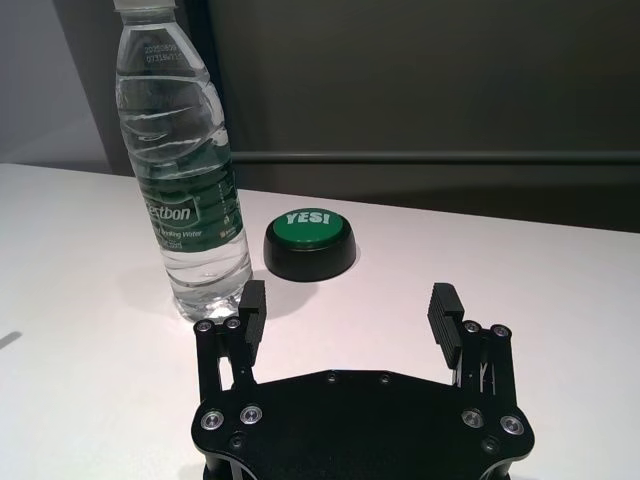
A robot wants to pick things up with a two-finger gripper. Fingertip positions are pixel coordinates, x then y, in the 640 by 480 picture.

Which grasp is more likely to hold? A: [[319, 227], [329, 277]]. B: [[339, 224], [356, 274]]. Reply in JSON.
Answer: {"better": "A", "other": "slips"}

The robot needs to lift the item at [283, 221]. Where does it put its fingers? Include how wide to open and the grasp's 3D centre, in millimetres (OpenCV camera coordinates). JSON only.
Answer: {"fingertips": [[259, 251], [351, 266]], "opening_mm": 90, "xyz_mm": [-17, 13, 356]}

